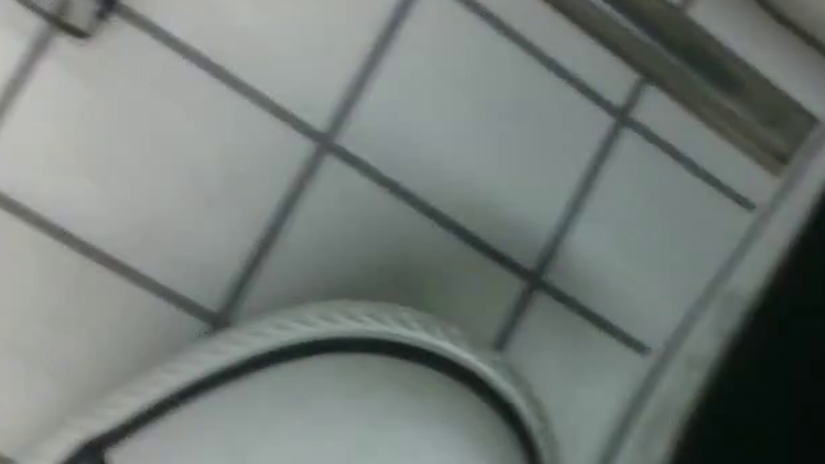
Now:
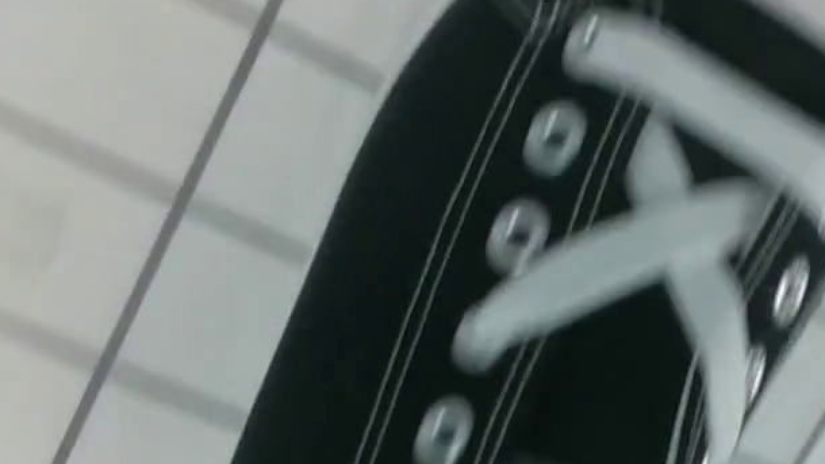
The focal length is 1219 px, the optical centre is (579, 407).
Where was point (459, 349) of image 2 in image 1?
out of view
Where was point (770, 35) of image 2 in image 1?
out of view
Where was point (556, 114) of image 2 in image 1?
out of view
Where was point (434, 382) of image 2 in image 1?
out of view
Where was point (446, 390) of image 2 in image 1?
out of view
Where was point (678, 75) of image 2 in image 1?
out of view
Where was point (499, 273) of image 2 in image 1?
out of view
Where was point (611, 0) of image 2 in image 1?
out of view
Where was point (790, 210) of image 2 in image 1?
out of view
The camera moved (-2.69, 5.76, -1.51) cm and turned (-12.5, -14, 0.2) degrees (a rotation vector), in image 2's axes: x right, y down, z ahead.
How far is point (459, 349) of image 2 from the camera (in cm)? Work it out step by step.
Match in image 1: out of view, so can't triangulate
Estimated depth ≈ 19.1 cm
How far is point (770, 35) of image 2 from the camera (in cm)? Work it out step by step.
Match in image 1: out of view, so can't triangulate
Estimated depth ≈ 19.6 cm
